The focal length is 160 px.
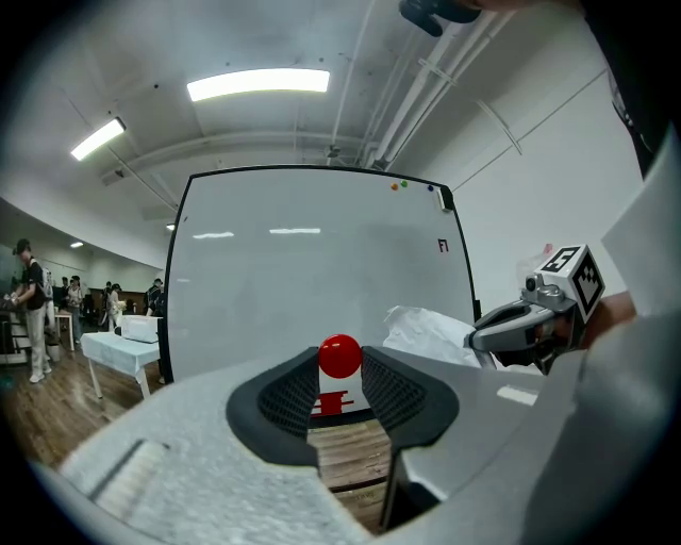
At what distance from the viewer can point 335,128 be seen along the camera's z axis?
1468 mm

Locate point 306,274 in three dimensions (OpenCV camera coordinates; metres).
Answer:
(-0.101, 0.012, 0.486)

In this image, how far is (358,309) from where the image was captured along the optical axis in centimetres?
48.9

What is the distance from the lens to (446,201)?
24.83 inches

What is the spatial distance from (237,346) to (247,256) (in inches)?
11.08

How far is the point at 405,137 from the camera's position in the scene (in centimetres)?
133.3

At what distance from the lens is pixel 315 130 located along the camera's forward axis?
1.900 m

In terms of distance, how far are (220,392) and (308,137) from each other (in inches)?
114.23

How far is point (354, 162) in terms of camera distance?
7.499 feet

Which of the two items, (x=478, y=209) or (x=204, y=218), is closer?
(x=204, y=218)

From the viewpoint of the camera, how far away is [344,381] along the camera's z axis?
0.431 metres

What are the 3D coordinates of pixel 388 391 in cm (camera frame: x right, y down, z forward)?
(2.5, 6.2, 6.9)

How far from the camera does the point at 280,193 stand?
0.527 metres

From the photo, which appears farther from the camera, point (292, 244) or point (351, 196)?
point (351, 196)

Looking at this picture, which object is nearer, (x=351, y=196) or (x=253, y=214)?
(x=253, y=214)

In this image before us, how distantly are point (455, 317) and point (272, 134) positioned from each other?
113.06 inches

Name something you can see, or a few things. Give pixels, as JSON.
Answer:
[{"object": "white ceiling", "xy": [213, 139]}]

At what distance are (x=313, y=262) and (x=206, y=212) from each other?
44.4 centimetres
